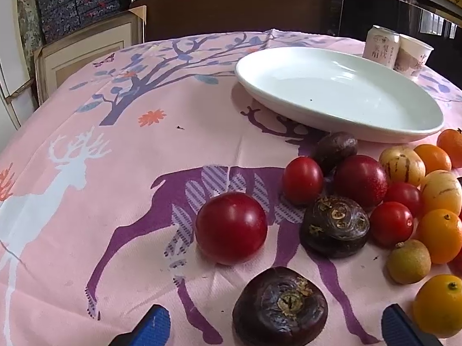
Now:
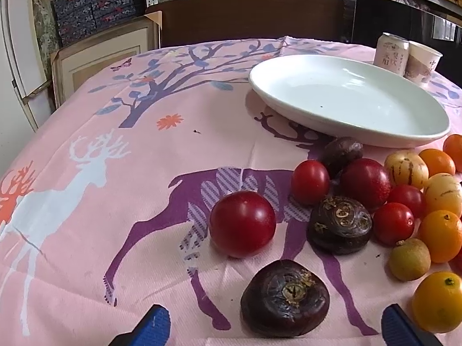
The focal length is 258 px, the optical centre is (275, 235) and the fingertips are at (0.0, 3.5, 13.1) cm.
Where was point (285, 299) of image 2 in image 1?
[281, 311]
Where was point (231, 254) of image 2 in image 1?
[219, 261]
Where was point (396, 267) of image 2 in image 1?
[396, 270]
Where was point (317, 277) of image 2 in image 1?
[313, 284]
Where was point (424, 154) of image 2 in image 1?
[420, 150]
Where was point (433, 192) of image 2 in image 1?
[431, 190]
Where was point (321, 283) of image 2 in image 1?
[318, 291]
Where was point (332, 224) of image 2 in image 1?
[328, 226]
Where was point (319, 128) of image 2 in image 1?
[309, 123]
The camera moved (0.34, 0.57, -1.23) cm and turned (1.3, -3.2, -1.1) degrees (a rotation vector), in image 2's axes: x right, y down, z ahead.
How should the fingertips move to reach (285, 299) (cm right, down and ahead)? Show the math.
Same point in image 1: (281, 311)
Lens distortion: small
Corrected for the turn = (281, 311) rotated by (-1.3, 3.2, 1.1) degrees = (294, 318)
Shift in y = 318 − 299 = 19 px
Pixels from centre = 318 − 235 = 83 px
Depth = (focal length × move down − pixels from centre × move ahead) / shift = (258 × 0.57 − 83 × (-1.23)) / 19 = (147.06 − (-102.09)) / 19 = 249.15 / 19 = 13.1 cm
Right of the camera = (x − centre x) × depth / focal length = (285 − 275) × 13.1 / 258 = 0.5 cm
Down from the camera = (y − centre y) × depth / focal length = (299 − 235) × 13.1 / 258 = 3.2 cm
Offset = (right, down, depth) − fingertips = (0.5, 3.2, 13.1) − (0.0, 3.5, 13.1) = (0.5, -0.3, 0.0) cm
Between the fingers? yes
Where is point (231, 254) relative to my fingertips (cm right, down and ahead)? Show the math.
Same point in image 1: (219, 261)
Lens distortion: small
Corrected for the turn = (219, 261) rotated by (-1.3, 3.2, 1.1) degrees = (233, 266)
Shift in y = 266 − 254 = 12 px
Pixels from centre = 266 − 235 = 31 px
Depth = (focal length × move down − pixels from centre × move ahead) / shift = (258 × 0.57 − 31 × (-1.23)) / 12 = (147.06 − (-38.13)) / 12 = 185.19 / 12 = 15.4 cm
Right of the camera = (x − centre x) × depth / focal length = (231 − 275) × 15.4 / 258 = -2.6 cm
Down from the camera = (y − centre y) × depth / focal length = (254 − 235) × 15.4 / 258 = 1.1 cm
Offset = (right, down, depth) − fingertips = (-2.6, 1.1, 15.4) − (0.0, 3.5, 13.1) = (-2.6, -2.4, 2.3) cm
Between the fingers? no
